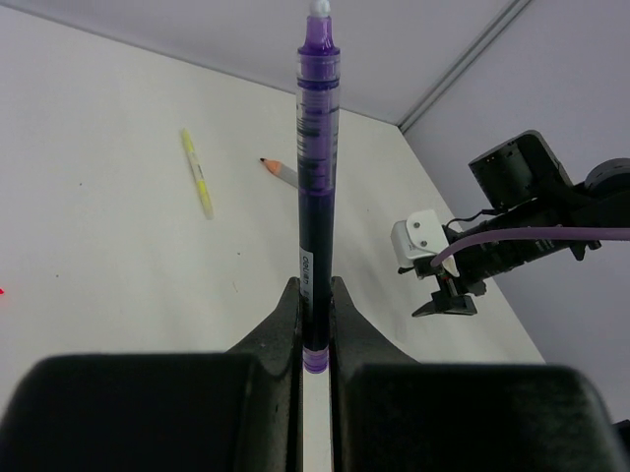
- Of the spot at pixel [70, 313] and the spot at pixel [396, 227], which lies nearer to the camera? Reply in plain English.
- It looks like the spot at pixel [70, 313] is nearer.
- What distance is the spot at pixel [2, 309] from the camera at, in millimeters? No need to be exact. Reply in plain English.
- 285 mm, roughly.
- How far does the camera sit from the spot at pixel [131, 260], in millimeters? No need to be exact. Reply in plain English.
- The camera is 365 mm from the spot at pixel [131, 260].
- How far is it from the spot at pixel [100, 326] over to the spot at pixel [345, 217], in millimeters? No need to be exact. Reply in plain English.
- Close to 380 mm.
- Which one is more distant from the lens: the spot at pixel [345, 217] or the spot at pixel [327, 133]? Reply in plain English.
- The spot at pixel [345, 217], I'd say.
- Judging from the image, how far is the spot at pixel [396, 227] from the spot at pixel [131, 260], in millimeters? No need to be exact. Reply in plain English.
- Somewhere around 256 mm.
